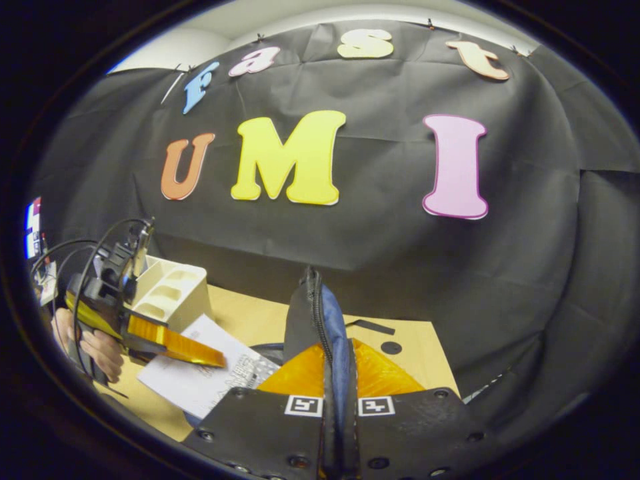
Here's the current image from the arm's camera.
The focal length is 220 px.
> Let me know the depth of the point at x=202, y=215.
698 millimeters
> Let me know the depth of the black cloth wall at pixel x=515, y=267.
398 millimeters
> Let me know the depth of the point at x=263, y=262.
639 millimeters
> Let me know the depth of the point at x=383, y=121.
474 millimeters
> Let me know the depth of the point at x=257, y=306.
655 millimeters
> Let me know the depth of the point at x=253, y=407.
53 millimeters
